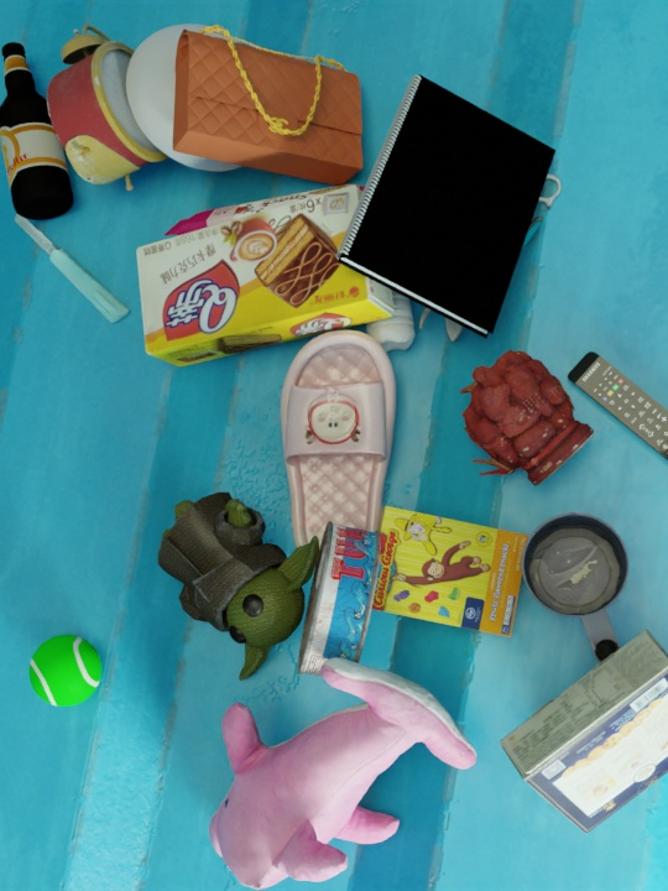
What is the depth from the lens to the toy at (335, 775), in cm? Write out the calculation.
Edges: (212, 849), (432, 694)
True size across the view: about 22.0 cm
Apparent size = sqrt((432 - 212)^2 + (849 - 694)^2) = 269 px
Focal length: about 1140 px
Depth = focal length * true size / apparent size = 1140 * 22.0 / 269 = 93.2 cm
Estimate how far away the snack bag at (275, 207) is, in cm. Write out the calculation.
Edges: (165, 233), (356, 207)
True size across the view: about 18.3 cm
Apparent size = sqrt((356 - 165)^2 + (233 - 207)^2) = 193 px
Depth = focal length * true size / apparent size = 1140 * 18.3 / 193 = 108.1 cm
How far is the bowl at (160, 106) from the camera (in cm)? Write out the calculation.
Edges: (171, 26), (204, 171)
True size across the view: about 14.1 cm
Apparent size = sqrt((204 - 171)^2 + (171 - 26)^2) = 149 px
Depth = focal length * true size / apparent size = 1140 * 14.1 / 149 = 107.9 cm
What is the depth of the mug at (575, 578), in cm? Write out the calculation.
Edges: (597, 519), (597, 659)
True size across the view: about 11.7 cm
Apparent size = 659 - 519 = 140 px
Depth = focal length * true size / apparent size = 1140 * 11.7 / 140 = 95.3 cm
